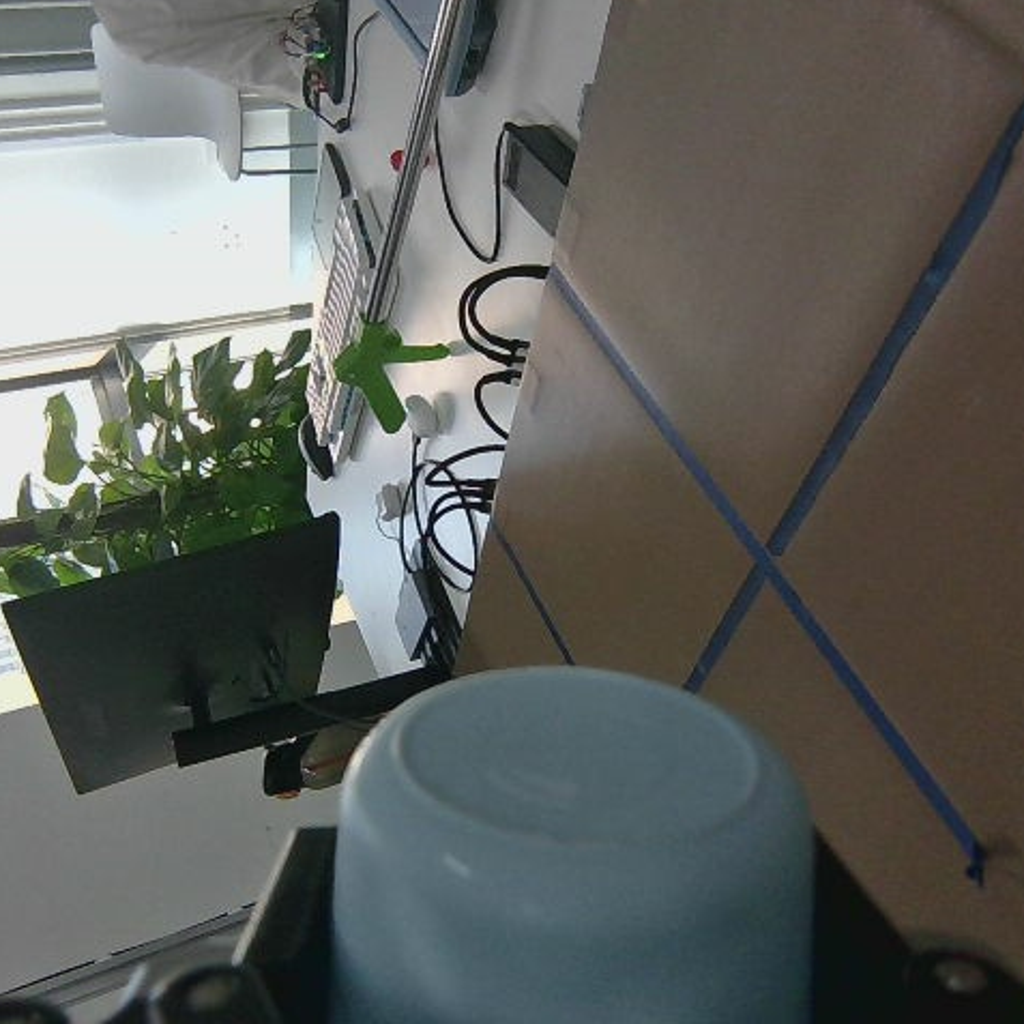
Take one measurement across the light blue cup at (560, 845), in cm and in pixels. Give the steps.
Actual size ≈ 5.5 cm
Opposite edges: (338, 845), (812, 845)
Size in pixels = 812 - 338 = 474 px
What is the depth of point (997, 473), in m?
0.351
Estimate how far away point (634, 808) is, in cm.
10.9
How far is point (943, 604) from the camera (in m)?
0.387
